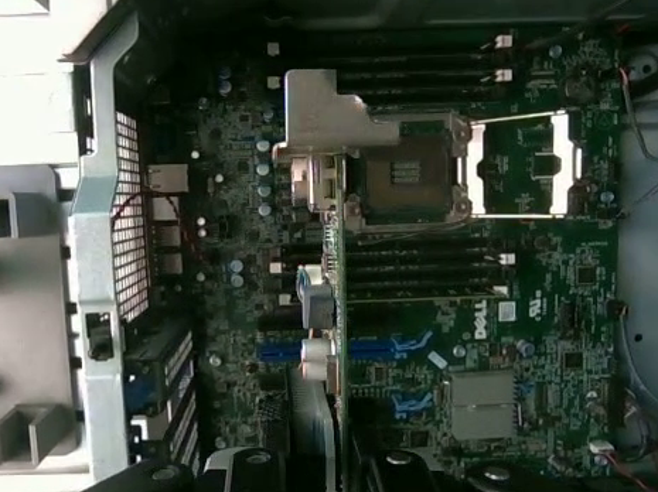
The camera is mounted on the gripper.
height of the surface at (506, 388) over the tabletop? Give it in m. Roughly 0.022 meters
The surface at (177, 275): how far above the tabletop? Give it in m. Roughly 0.023 meters
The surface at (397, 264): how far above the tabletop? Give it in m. Roughly 0.020 meters
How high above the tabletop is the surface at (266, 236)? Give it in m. Roughly 0.017 meters
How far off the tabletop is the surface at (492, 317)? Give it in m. Roughly 0.016 meters
